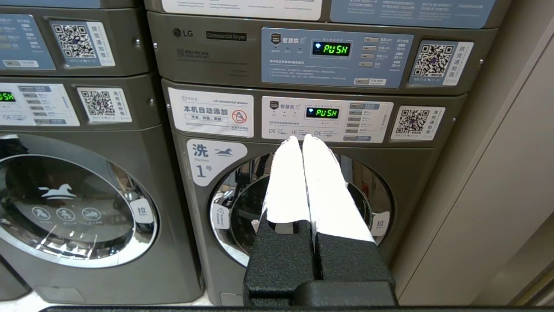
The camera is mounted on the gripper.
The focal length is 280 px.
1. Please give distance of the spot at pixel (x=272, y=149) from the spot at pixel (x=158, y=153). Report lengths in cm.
About 31.1 centimetres.
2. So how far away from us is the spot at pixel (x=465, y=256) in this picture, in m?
It's roughly 0.851 metres from the lens.
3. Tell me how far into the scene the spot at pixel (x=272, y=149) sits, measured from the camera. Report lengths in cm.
Its depth is about 66.7 centimetres.
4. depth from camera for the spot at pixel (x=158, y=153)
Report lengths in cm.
Estimated at 73.8 centimetres.
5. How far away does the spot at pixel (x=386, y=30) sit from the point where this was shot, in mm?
It's roughly 504 millimetres from the lens.
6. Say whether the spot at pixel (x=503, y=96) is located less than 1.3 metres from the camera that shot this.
Yes.
